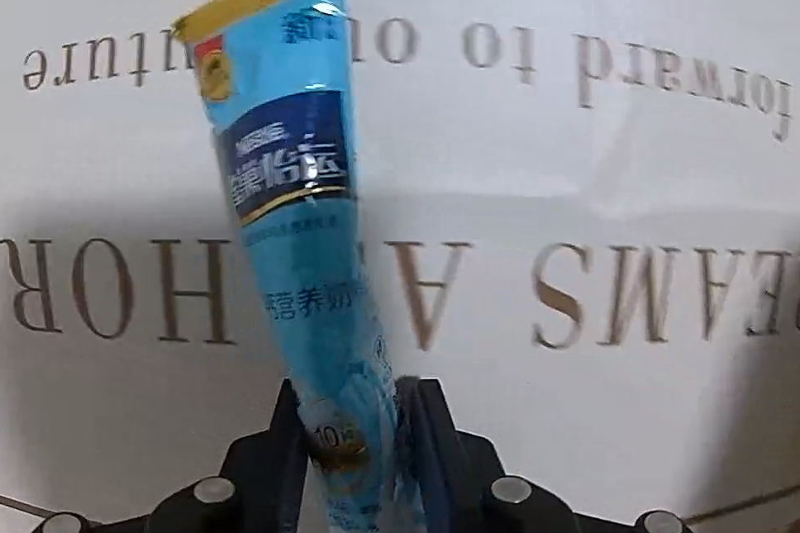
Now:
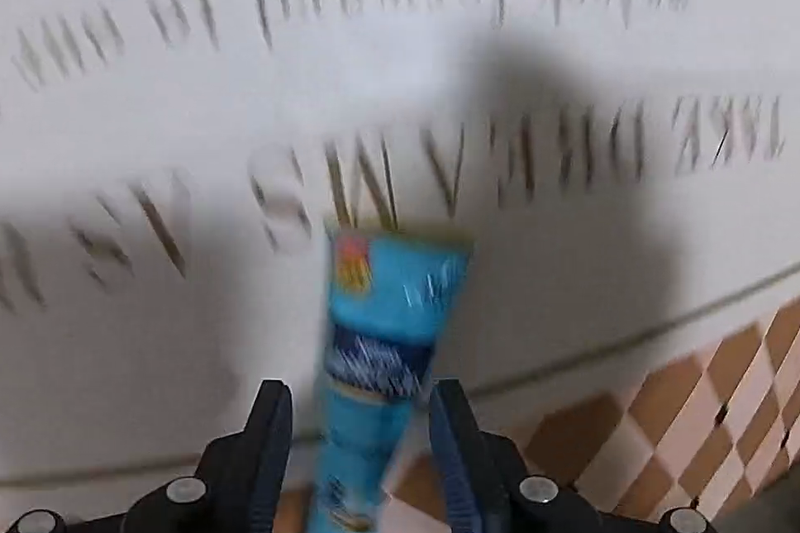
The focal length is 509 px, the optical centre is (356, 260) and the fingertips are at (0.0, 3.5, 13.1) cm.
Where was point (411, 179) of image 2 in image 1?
[683, 292]
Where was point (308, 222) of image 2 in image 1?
[580, 319]
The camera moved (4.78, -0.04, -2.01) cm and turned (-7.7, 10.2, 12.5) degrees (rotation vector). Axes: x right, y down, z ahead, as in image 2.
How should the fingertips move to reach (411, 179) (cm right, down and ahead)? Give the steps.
Match in image 1: (683, 292)
Lens distortion: too large to triangulate
Depth by eye ≈ 14.8 cm
Right of the camera = (x - centre x) · depth / focal length = (411 - 356) · 14.8 / 509 = 1.6 cm
Down from the camera = (y - centre y) · depth / focal length = (179 - 260) · 14.8 / 509 = -2.4 cm
From the fingertips = (right, down, depth) - fingertips = (1.6, -2.4, 14.8) - (0.0, 3.5, 13.1) = (1.6, -5.9, 1.7) cm
Would closing now pinch that exact spot? no
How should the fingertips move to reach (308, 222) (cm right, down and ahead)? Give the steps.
Match in image 1: (580, 319)
Lens distortion: too large to triangulate
Depth by eye ≈ 14.6 cm
Right of the camera = (x - centre x) · depth / focal length = (308 - 356) · 14.6 / 509 = -1.4 cm
Down from the camera = (y - centre y) · depth / focal length = (222 - 260) · 14.6 / 509 = -1.1 cm
From the fingertips = (right, down, depth) - fingertips = (-1.4, -1.1, 14.6) - (0.0, 3.5, 13.1) = (-1.4, -4.6, 1.5) cm
Would closing now pinch that exact spot? no
